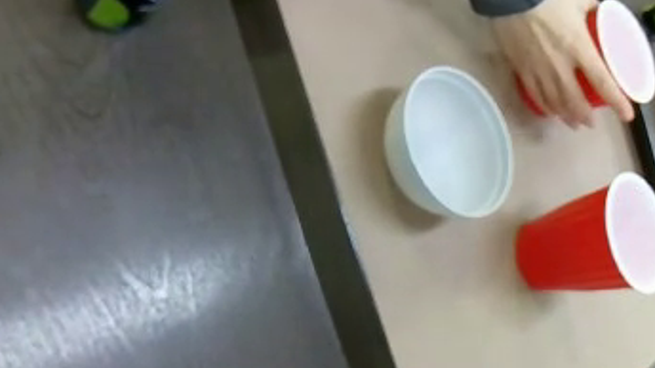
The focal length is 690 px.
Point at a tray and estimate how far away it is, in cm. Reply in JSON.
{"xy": [119, 300], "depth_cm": 36.3}
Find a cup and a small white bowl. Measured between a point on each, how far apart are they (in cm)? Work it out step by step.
Cup: at (604, 241), depth ≈ 51.0 cm
Small white bowl: at (448, 136), depth ≈ 55.3 cm
Offset in the image plane ≈ 14.3 cm
Depth offset = 55.3 - 51.0 = 4.3 cm
Straight-line distance = sqrt(offset in the image plane^2 + depth offset^2) = sqrt(14.3^2 + 4.3^2) = 14.9 cm
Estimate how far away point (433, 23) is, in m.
0.604
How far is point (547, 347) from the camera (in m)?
0.615
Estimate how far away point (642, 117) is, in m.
0.828
